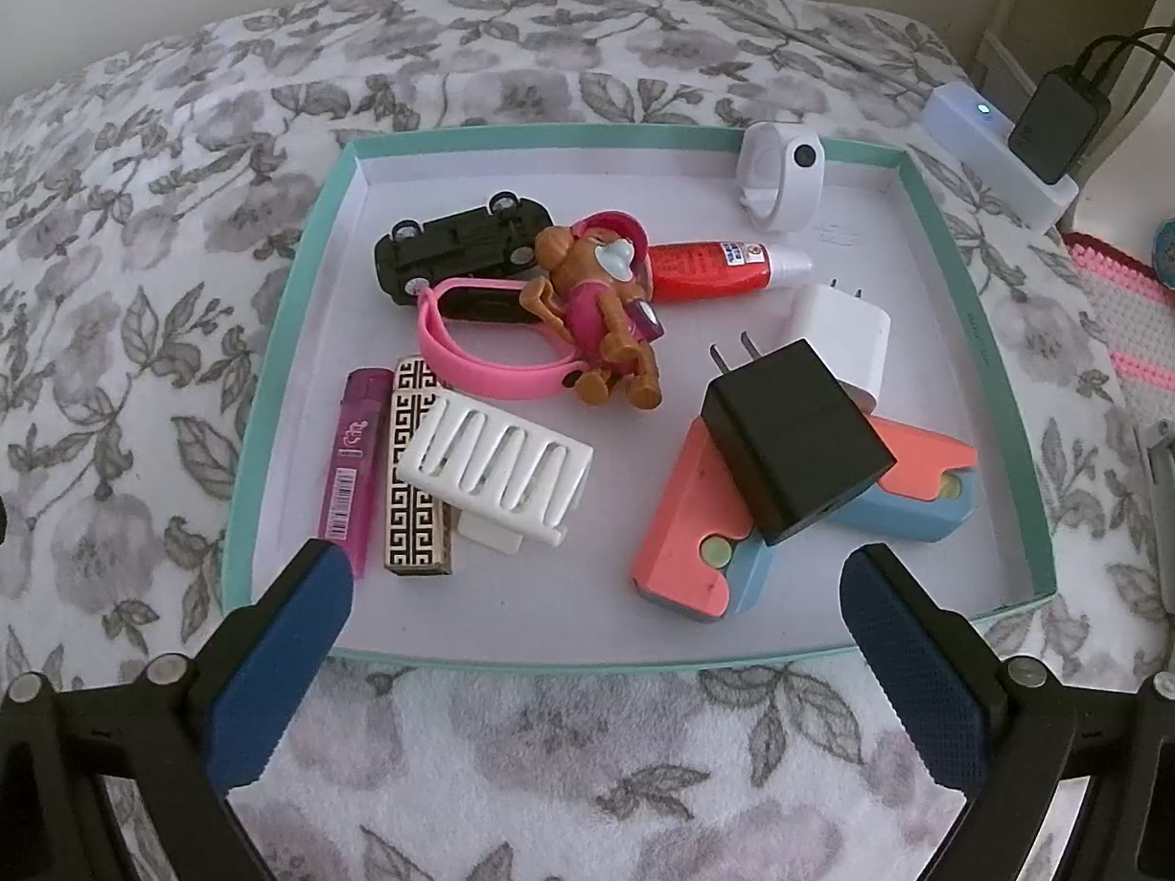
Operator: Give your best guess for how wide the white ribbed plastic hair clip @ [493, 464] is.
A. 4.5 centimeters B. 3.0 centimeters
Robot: B. 3.0 centimeters
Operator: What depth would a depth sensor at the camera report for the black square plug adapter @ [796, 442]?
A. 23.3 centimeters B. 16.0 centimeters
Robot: B. 16.0 centimeters
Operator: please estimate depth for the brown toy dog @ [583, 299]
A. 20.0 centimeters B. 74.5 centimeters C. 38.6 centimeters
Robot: A. 20.0 centimeters
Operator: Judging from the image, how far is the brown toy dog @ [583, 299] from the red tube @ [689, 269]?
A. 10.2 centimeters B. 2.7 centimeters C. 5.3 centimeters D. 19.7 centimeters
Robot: C. 5.3 centimeters
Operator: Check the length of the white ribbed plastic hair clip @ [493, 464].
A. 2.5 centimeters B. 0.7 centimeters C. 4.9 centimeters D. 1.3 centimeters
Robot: C. 4.9 centimeters
